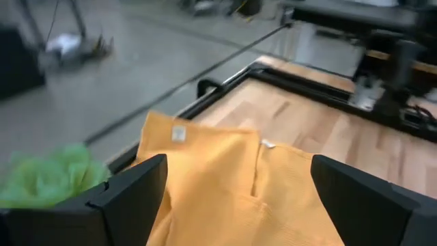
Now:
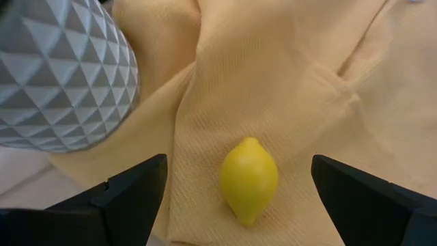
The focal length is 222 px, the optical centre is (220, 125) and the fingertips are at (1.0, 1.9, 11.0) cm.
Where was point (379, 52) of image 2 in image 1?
[266, 176]
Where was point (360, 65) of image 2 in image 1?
[260, 186]
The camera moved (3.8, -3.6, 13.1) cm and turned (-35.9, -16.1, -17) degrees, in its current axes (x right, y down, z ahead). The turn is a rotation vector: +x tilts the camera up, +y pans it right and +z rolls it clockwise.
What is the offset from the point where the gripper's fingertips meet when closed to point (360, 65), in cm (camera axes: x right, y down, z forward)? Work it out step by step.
Same point in image 1: (260, 186)
Lens distortion: small, but the shift is too small to rely on once the turn is undone
Depth ≈ 20.3 cm
Right of the camera ≈ 13.0 cm
Down from the camera ≈ -5.6 cm
Offset = (right, down, depth) - fingertips = (13.0, -5.6, 20.3) - (1.0, 1.9, 11.0) = (12.0, -7.5, 9.3) cm
Between the fingers? no
